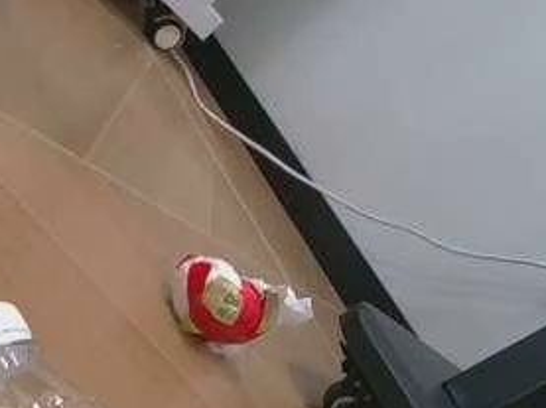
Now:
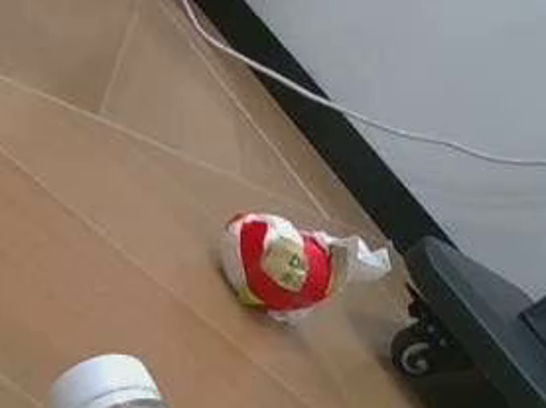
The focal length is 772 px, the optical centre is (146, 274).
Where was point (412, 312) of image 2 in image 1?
[344, 368]
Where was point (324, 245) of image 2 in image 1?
[259, 290]
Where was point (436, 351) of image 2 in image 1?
[360, 406]
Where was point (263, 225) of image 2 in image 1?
[207, 266]
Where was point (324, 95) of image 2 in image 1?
[306, 175]
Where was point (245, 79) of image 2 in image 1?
[234, 151]
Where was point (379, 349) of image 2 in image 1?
[312, 398]
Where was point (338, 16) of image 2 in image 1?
[327, 105]
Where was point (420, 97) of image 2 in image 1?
[393, 187]
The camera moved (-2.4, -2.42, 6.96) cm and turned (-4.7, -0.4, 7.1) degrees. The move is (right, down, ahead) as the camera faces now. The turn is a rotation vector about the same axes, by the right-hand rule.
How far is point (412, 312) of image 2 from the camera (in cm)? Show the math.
Same point in image 1: (344, 368)
Lens distortion: small
Corrected for the turn = (344, 368) rotated by (4.7, 0.4, -7.1) degrees = (355, 279)
Shift in x = 355 − 412 = -57 px
Pixels from centre = 355 − 146 = 209 px
Depth = (focal length × move right − pixels from centre × move ahead) ÷ shift = (772 × (-2.4) − 209 × 6.96) ÷ (-57) = (-1852.8 − 1454.64) ÷ (-57) = -3307.44 ÷ (-57) = 58.0 cm
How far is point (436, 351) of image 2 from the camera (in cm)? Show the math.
Same point in image 1: (360, 406)
Lens distortion: small
Corrected for the turn = (360, 406) rotated by (4.7, 0.4, -7.1) degrees = (375, 314)
Shift in x = 375 − 436 = -61 px
Pixels from centre = 375 − 146 = 229 px
Depth = (focal length × move right − pixels from centre × move ahead) ÷ shift = (772 × (-2.4) − 229 × 6.96) ÷ (-61) = (-1852.8 − 1593.84) ÷ (-61) = -3446.64 ÷ (-61) = 56.5 cm
